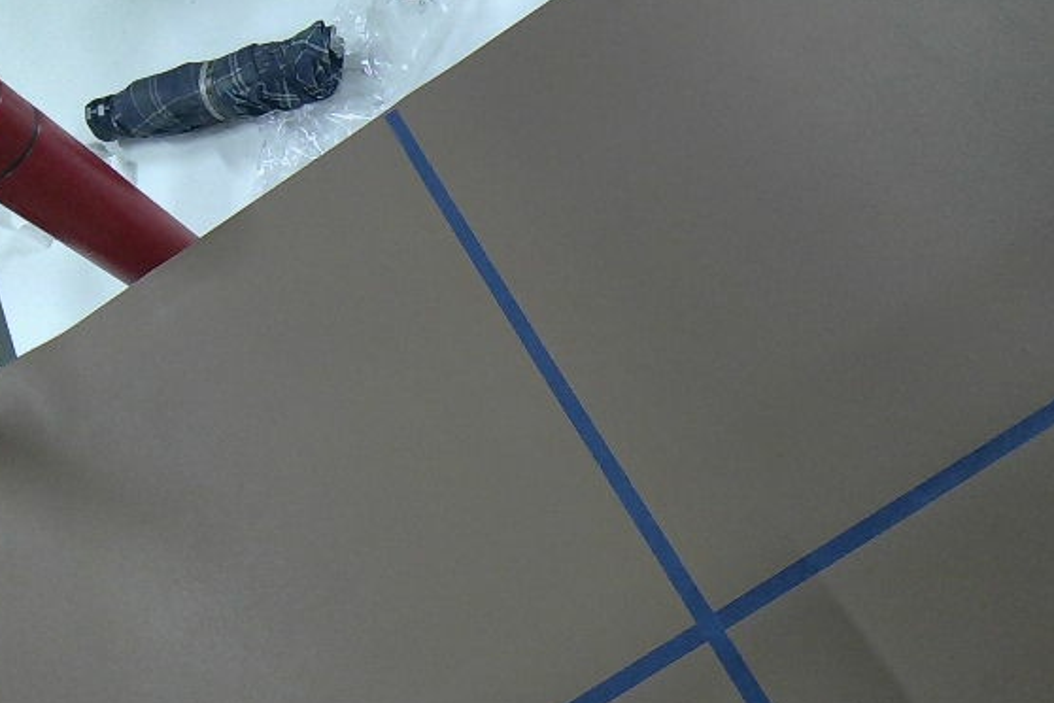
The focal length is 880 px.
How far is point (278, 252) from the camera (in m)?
0.582
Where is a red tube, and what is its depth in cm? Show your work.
Location: (2, 146)
Endpoints: (27, 217), (83, 145)
Apparent size = sqrt((83 - 27)**2 + (217 - 145)**2) = 91 px
Physical size ~ 5.9 cm
Distance from the camera = focal length * physical size / apparent size = 880 * 5.9 / 91 = 57.1 cm
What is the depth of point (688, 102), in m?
0.532
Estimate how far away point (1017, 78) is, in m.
0.480
